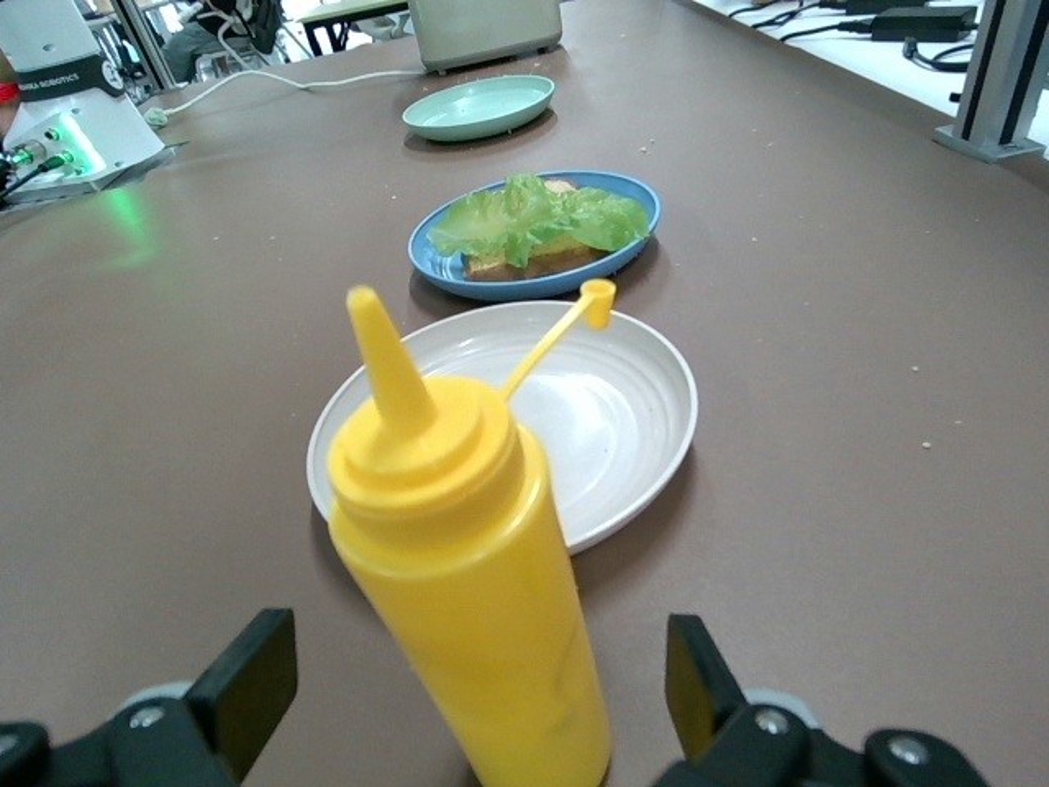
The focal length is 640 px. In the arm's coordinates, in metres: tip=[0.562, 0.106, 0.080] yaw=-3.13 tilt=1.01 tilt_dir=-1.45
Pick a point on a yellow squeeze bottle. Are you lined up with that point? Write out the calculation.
Yellow squeeze bottle: pixel (446, 532)
Spot straight below the gripper: (486, 627)
Error right in the picture ≈ 0.007 m (as if seen from straight overhead; perspective puts the point's pixel left of the landing spot)
Error up in the picture ≈ -0.016 m (as if seen from straight overhead; perspective puts the point's pixel above the landing spot)
Picture right, in the arm's axes = (cos(yaw), sin(yaw)) = (cos(-3.13), sin(-3.13)) = (-1.000, -0.012)
Picture up, in the arm's axes = (-sin(yaw), cos(yaw)) = (0.012, -1.000)
Move = error right × picture right + error up × picture up = 0.007 × (-1.000, -0.012) + (-0.016) × (0.012, -1.000) = (-0.007, 0.016) m
Goal = tip + move = (0.562, 0.106) + (-0.007, 0.016) = (0.555, 0.122) m
Length of the move = √((-0.007)² + 0.016²) = 0.017 m
Lined up (within 0.02 m)? 0.017 < 0.02, so yes
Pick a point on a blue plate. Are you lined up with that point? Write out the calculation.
Blue plate: pixel (443, 271)
Spot straight below the gripper: (486, 627)
Error right in the picture ≈ -0.062 m
Error up in the picture ≈ 0.339 m
Picture right, in the arm's axes = (cos(yaw), sin(yaw)) = (cos(-3.13), sin(-3.13)) = (-1.000, -0.012)
Picture up, in the arm's axes = (-sin(yaw), cos(yaw)) = (0.012, -1.000)
Move = error right × picture right + error up × picture up = -0.062 × (-1.000, -0.012) + 0.339 × (0.012, -1.000) = (0.066, -0.338) m
Goal = tip + move = (0.562, 0.106) + (0.066, -0.338) = (0.628, -0.232) m
Length of the move = √(0.066² + (-0.338)²) = 0.344 m
Lined up (within 0.02 m)? 0.344 ≥ 0.02, so no
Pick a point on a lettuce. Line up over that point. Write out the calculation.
Lettuce: pixel (508, 220)
Spot straight below the gripper: (486, 627)
Error right in the picture ≈ -0.008 m (as if seen from straight overhead; perspective puts the point's pixel right of the landing spot)
Error up in the picture ≈ 0.364 m
Picture right, in the arm's axes = (cos(yaw), sin(yaw)) = (cos(-3.13), sin(-3.13)) = (-1.000, -0.012)
Picture up, in the arm's axes = (-sin(yaw), cos(yaw)) = (0.012, -1.000)
Move = error right × picture right + error up × picture up = -0.008 × (-1.000, -0.012) + 0.364 × (0.012, -1.000) = (0.012, -0.364) m
Goal = tip + move = (0.562, 0.106) + (0.012, -0.364) = (0.574, -0.258) m
Length of the move = √(0.012² + (-0.364)²) = 0.364 m
Lined up before the move (within 0.02 m)? 0.364 ≥ 0.02, so no
